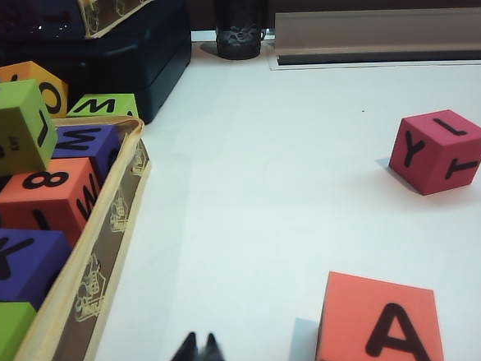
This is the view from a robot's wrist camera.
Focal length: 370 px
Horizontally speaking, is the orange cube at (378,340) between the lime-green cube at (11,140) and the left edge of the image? No
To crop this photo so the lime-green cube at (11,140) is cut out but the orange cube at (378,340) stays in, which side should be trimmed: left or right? Left
